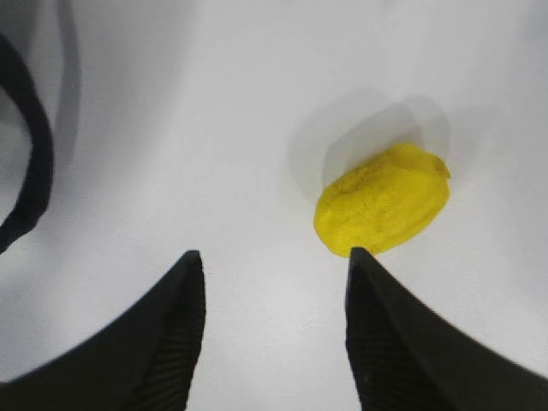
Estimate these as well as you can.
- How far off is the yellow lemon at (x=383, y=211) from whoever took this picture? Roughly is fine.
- 20cm
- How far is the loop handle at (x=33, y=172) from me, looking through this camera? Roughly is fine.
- 27cm
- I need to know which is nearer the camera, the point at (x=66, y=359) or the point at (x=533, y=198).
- The point at (x=66, y=359)
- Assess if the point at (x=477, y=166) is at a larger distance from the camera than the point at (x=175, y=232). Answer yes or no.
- No
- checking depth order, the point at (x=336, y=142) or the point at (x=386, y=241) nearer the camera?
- The point at (x=386, y=241)
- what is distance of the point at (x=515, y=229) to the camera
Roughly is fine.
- 24cm
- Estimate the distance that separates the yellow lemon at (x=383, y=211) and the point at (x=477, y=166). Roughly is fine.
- 7cm
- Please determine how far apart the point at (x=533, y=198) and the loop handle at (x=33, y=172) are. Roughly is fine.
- 30cm
